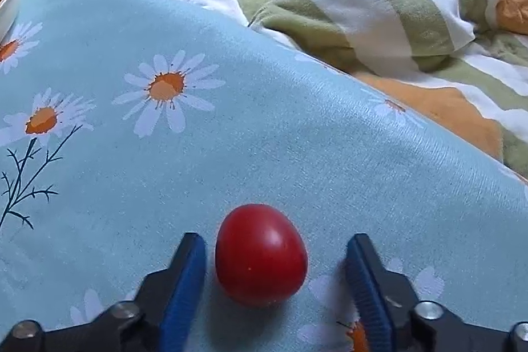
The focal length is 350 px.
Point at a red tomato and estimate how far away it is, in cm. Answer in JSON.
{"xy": [261, 253], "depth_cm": 10.2}
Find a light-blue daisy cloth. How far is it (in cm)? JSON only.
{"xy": [214, 137], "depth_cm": 15.2}
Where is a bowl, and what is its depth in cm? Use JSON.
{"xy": [4, 10], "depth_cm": 17.7}
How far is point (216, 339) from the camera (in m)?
0.110
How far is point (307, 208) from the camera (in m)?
0.135
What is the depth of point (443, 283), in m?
0.117
